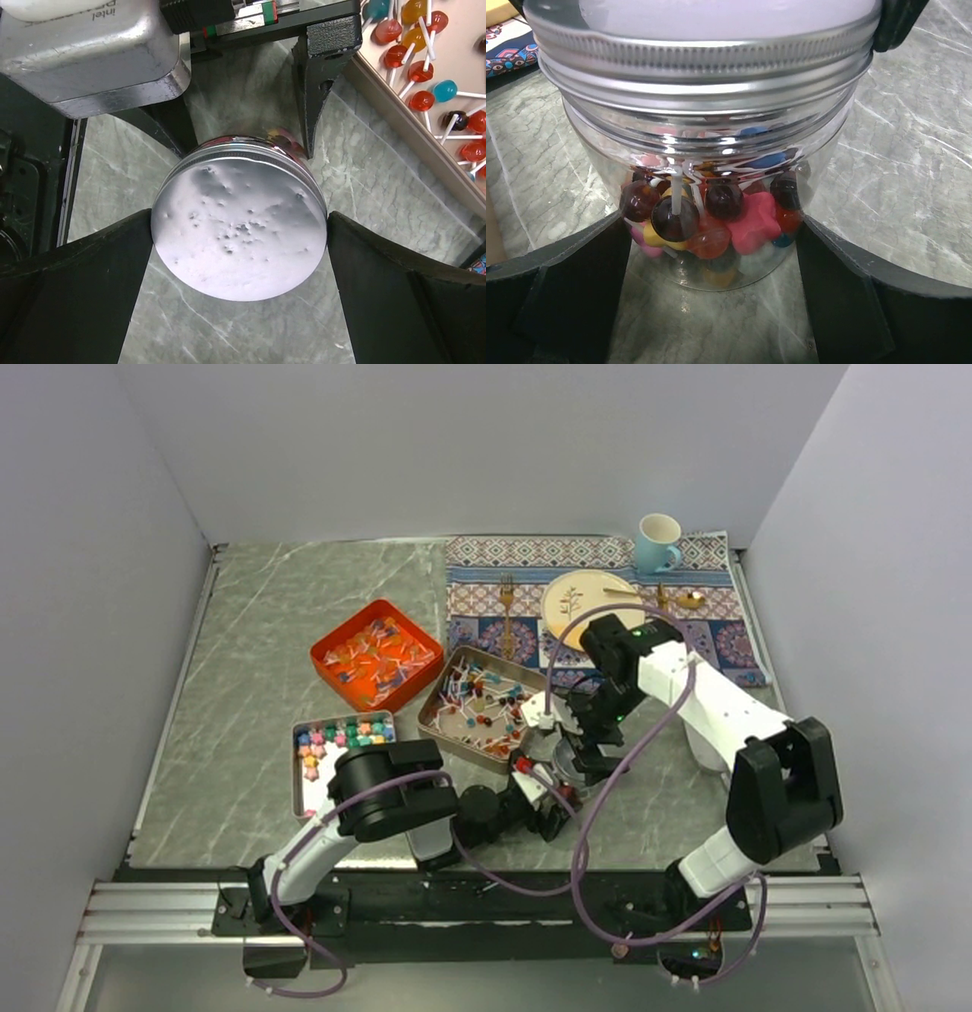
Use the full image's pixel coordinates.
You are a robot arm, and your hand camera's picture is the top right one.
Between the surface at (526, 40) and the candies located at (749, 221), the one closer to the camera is the candies located at (749, 221).
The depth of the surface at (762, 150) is 6.5 centimetres.
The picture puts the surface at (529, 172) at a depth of 17.1 centimetres.
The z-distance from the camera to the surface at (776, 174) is 7.8 centimetres.
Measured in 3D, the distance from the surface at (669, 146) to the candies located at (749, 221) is 4.1 centimetres.
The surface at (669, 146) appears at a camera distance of 6.1 centimetres.
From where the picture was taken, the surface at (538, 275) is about 7.3 centimetres away.
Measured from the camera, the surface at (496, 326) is 6.1 centimetres away.
